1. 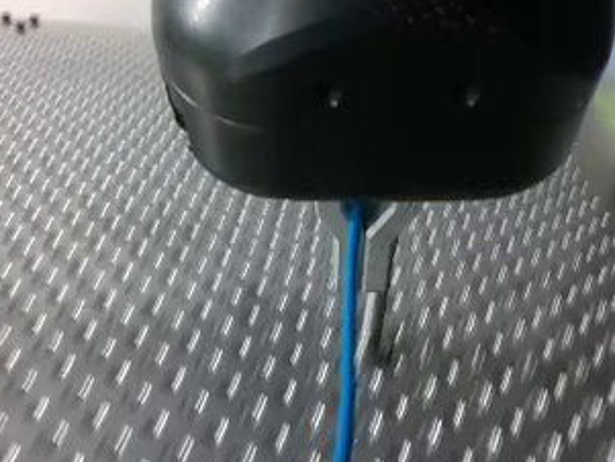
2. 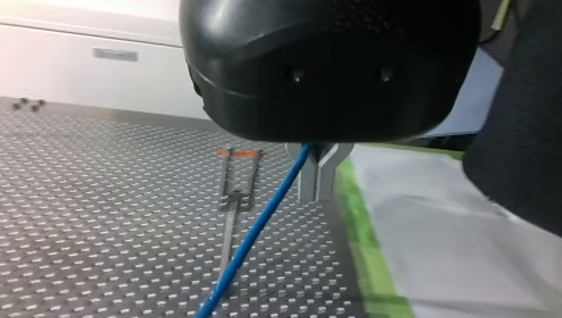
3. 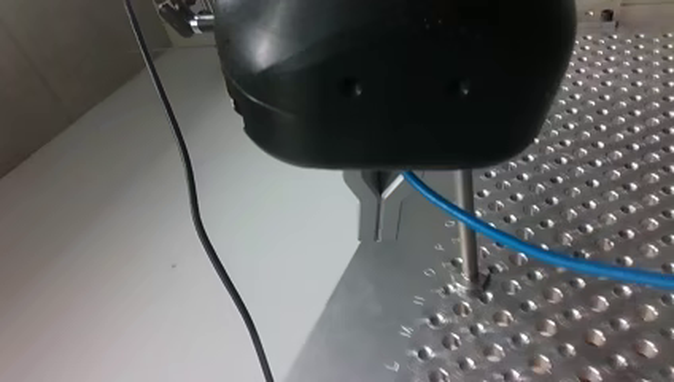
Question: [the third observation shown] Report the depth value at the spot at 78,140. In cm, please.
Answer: Approx. 220 centimeters.

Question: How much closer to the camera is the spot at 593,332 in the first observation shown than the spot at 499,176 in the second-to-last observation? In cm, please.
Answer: 48 centimeters.

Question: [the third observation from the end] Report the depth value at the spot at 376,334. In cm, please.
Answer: Approx. 24 centimeters.

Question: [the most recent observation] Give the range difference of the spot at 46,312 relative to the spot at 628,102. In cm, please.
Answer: Approx. 101 centimeters.

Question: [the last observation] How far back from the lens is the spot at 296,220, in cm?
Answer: Approx. 144 centimeters.

